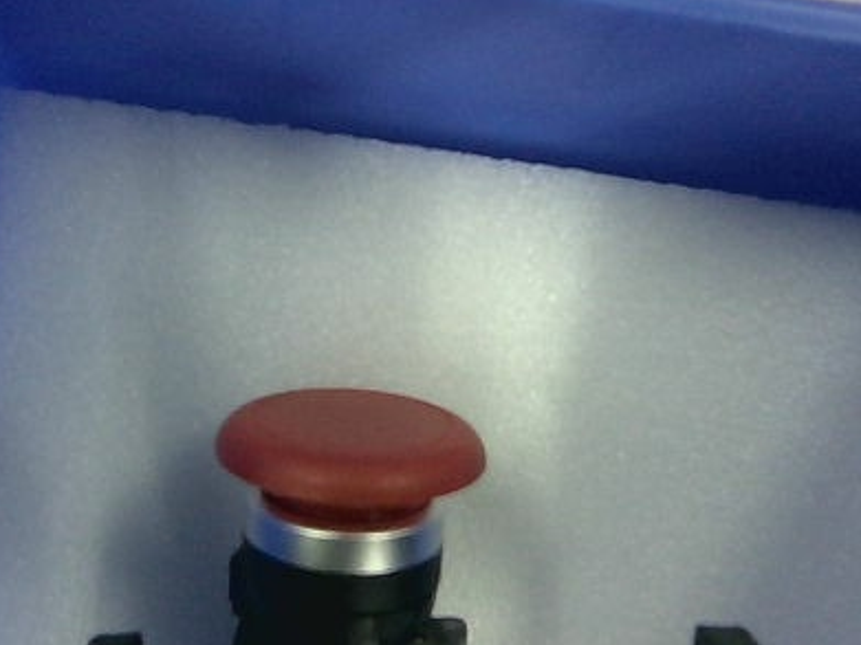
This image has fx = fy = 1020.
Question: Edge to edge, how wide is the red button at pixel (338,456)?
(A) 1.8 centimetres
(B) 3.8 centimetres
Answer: (B)

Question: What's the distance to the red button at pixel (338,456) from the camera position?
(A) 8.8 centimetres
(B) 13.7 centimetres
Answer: (B)

